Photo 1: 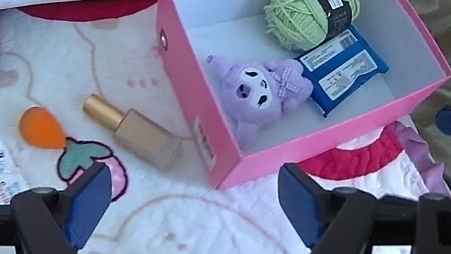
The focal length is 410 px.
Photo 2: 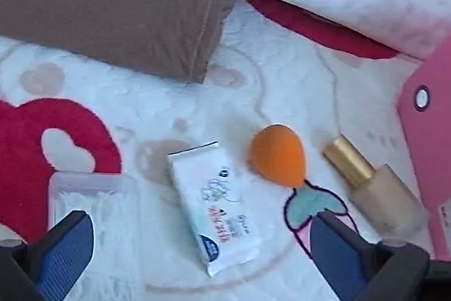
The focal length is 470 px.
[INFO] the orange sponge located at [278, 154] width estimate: 1.7 inches
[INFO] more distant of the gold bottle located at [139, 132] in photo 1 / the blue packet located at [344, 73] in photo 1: The blue packet
